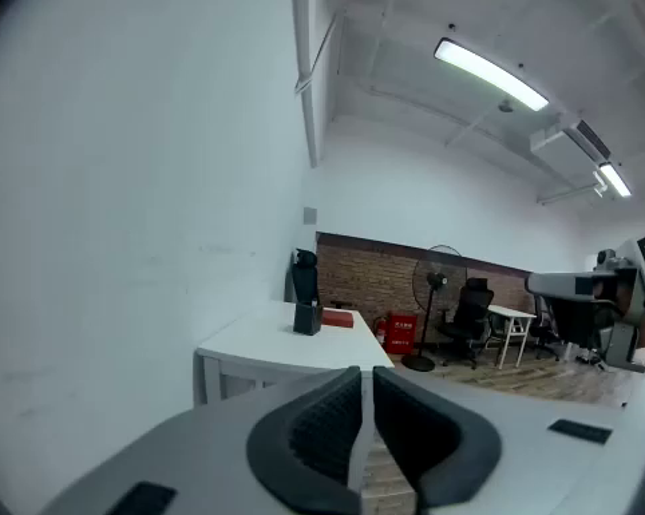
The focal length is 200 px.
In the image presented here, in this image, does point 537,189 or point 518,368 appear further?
point 537,189

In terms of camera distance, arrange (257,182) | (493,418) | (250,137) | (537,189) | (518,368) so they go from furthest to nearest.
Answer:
(537,189) > (518,368) > (257,182) > (250,137) > (493,418)

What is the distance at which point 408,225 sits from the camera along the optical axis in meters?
2.369

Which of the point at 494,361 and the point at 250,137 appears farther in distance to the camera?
the point at 494,361

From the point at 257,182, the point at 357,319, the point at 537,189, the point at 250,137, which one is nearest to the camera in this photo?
the point at 250,137

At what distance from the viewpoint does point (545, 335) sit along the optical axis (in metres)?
1.829

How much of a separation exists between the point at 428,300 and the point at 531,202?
2.789m

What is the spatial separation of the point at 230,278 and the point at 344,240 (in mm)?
1896

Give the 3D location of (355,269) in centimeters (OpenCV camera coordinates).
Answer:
(40.7, 15.0, 250.0)

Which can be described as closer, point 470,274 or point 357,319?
point 357,319

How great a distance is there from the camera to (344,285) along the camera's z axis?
249.4cm

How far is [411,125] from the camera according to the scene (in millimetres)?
2329

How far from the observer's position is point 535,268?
88.07 inches

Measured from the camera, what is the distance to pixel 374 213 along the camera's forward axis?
2393mm

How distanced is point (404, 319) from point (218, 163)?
2387 millimetres

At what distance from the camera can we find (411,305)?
246.4 centimetres

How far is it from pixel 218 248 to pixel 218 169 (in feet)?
0.802

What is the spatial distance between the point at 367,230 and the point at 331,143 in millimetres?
1229

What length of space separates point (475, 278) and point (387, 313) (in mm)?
1315

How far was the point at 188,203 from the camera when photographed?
18.44 inches

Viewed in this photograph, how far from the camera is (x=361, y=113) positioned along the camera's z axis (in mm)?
2386

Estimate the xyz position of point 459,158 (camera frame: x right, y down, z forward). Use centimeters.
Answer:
(193.5, -150.8, 237.7)

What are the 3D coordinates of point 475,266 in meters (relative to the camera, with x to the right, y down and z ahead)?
(2.246, 0.115, 2.445)
